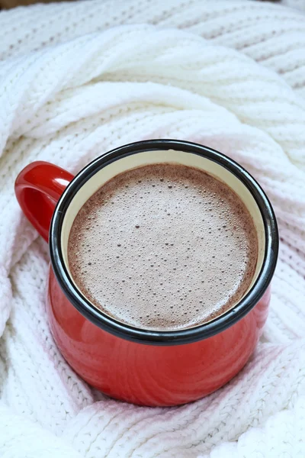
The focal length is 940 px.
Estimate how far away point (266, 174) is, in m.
0.44
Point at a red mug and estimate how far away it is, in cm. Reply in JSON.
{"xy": [120, 341], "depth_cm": 35.4}
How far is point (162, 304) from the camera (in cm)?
36.7
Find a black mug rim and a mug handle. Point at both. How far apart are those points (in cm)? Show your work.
Black mug rim: pixel (177, 333), depth ≈ 34.3 cm
Mug handle: pixel (40, 192), depth ≈ 40.8 cm
Gap in the image plane ≈ 7.9 cm
Depth gap = 40.8 - 34.3 = 6.5 cm
Total distance = √(gap in the image plane² + depth gap²) = √(7.9² + 6.5²) = 10.2 cm
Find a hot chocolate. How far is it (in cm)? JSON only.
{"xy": [164, 247], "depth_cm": 38.1}
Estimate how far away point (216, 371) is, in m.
0.38
